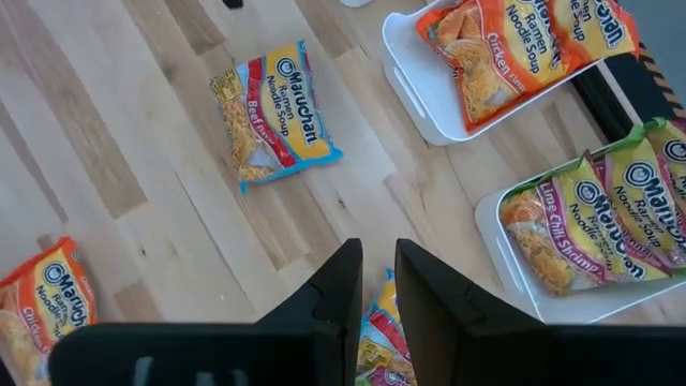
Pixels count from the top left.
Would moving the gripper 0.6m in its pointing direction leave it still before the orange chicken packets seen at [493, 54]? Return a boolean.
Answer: False
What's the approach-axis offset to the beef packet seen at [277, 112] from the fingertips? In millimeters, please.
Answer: 271mm
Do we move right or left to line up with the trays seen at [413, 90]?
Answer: Right
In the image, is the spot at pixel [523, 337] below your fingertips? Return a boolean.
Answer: True
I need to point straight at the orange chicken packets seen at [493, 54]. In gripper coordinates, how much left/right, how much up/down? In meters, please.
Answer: 0.130m to the right; 0.067m up
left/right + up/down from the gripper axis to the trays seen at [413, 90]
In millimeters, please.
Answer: 51mm to the right; 34mm up
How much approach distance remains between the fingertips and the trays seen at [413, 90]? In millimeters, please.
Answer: 247mm
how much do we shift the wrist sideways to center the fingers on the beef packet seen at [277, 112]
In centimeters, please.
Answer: 8.5cm to the left
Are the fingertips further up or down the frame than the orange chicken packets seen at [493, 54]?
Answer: Down
